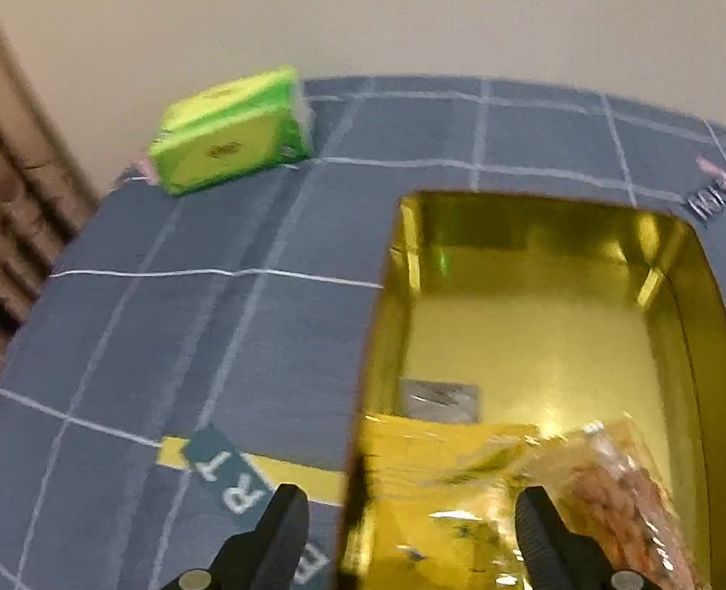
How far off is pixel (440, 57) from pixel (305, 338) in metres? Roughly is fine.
0.36 metres
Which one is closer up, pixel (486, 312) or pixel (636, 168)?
Pixel (486, 312)
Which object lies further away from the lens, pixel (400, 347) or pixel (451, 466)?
Pixel (400, 347)
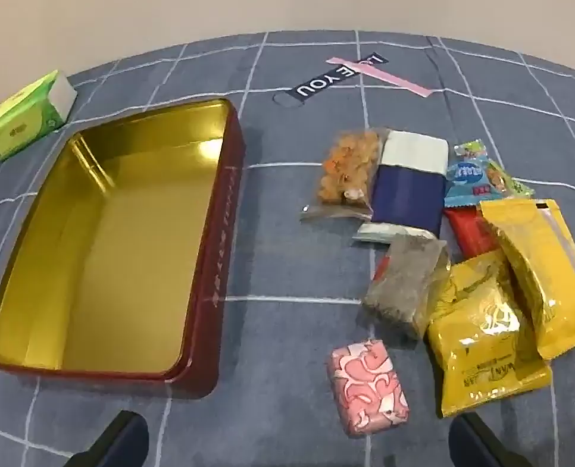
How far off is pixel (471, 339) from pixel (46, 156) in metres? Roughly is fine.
0.49 metres
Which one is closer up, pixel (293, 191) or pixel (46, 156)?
Pixel (293, 191)
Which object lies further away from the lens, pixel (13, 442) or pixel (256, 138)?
Pixel (256, 138)
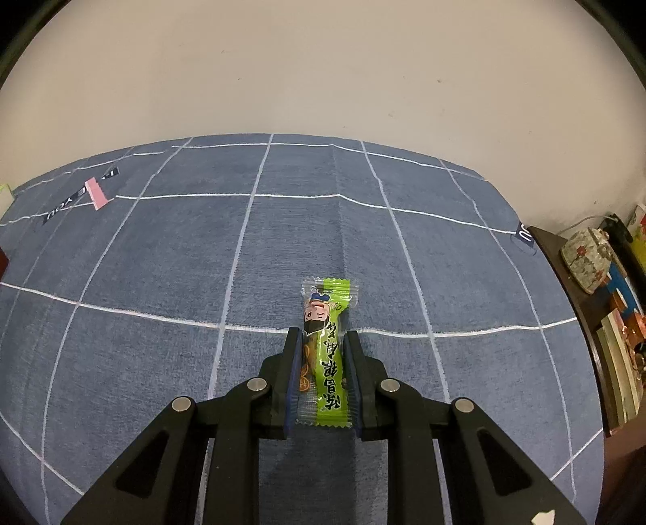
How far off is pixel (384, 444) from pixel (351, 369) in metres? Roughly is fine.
0.05 metres
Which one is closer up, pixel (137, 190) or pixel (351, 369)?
Pixel (351, 369)
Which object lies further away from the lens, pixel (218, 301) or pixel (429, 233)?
Pixel (429, 233)
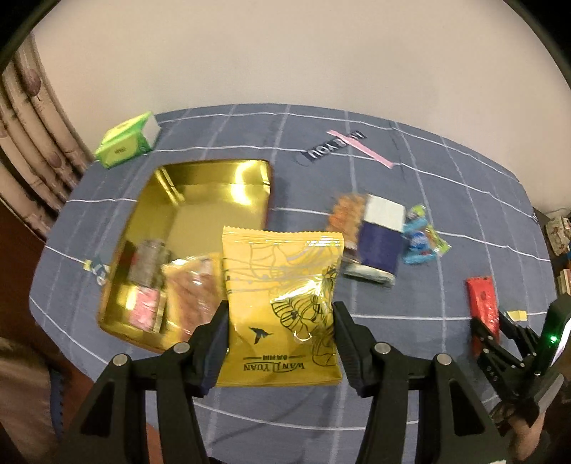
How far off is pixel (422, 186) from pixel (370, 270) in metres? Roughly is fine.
0.20 metres
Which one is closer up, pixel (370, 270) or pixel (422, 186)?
Pixel (370, 270)
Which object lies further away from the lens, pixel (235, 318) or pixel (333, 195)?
Pixel (333, 195)
